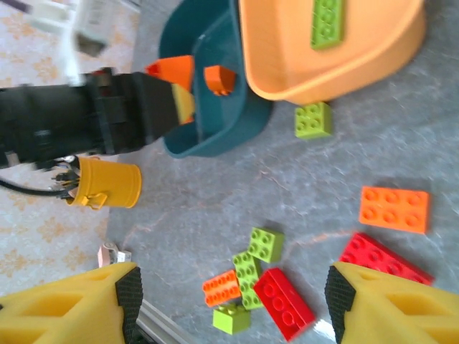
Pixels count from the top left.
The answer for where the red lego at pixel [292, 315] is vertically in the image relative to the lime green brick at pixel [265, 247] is down.
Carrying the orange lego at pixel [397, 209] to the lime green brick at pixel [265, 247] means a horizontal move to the left in the frame.
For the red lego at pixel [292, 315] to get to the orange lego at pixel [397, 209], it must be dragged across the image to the right.
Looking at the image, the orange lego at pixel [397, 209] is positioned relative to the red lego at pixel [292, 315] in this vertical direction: up.
